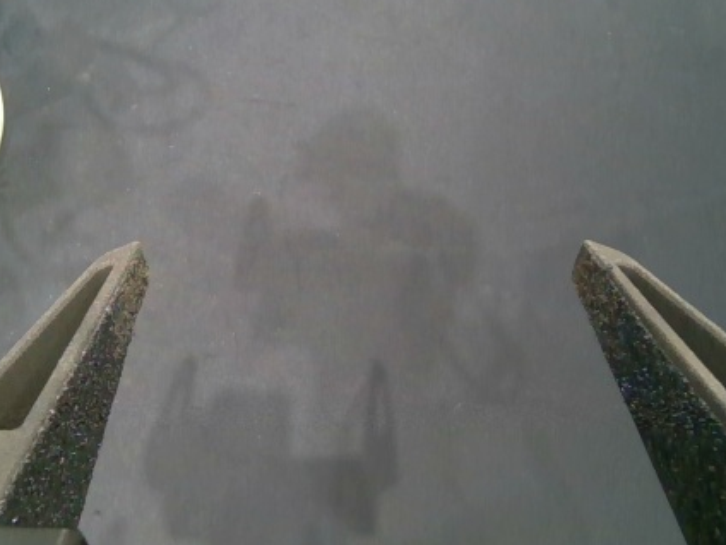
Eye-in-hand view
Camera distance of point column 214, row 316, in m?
0.292 m
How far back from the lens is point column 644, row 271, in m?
0.115 m
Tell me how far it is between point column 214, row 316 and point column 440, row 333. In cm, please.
12.6 cm
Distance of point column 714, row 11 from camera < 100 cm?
yes
